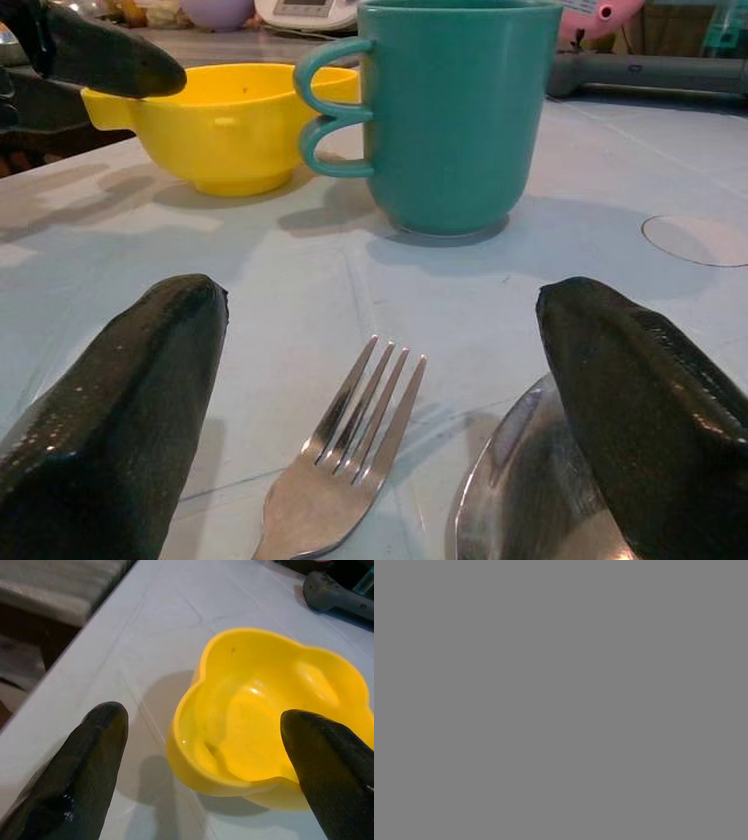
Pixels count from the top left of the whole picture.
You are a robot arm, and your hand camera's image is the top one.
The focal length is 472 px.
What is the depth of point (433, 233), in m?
0.22
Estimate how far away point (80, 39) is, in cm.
19.0
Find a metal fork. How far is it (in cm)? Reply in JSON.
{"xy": [339, 488], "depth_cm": 11.1}
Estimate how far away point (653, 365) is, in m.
0.07
